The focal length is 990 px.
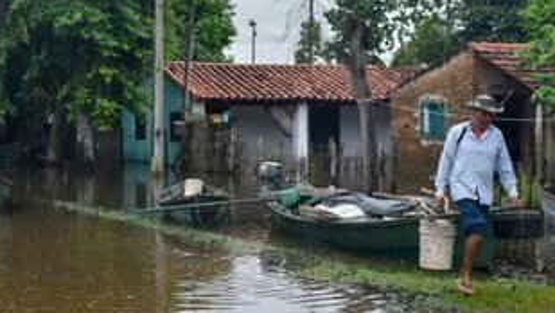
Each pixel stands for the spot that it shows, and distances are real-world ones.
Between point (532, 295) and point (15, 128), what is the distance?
3084 centimetres

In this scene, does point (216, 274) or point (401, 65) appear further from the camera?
point (401, 65)

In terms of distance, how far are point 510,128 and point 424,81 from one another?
298cm

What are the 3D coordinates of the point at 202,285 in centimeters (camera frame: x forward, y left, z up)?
(1176, 89, -151)

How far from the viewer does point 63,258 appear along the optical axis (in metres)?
14.0

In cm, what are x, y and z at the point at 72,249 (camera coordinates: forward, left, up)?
(1492, 309, -139)

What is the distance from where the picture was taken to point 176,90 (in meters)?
33.3

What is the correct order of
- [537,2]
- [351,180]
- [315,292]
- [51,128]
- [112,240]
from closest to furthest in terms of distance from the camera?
[315,292] → [112,240] → [351,180] → [537,2] → [51,128]

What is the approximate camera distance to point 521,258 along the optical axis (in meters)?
14.9

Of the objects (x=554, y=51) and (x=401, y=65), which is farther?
(x=401, y=65)

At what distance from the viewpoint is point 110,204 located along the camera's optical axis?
2217cm

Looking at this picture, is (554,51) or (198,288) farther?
(554,51)

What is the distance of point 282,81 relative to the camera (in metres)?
32.9

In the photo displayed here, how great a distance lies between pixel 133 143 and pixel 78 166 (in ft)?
8.76

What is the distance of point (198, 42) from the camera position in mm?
44184

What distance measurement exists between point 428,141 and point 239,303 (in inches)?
641

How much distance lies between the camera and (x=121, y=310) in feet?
33.0

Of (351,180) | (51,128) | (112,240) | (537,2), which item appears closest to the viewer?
(112,240)

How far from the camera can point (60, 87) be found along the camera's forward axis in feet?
105

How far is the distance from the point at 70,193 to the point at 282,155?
593cm

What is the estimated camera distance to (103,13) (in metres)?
30.3

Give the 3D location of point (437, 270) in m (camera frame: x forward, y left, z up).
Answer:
(12.22, -1.94, -1.38)

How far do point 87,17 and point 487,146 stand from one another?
21.5m
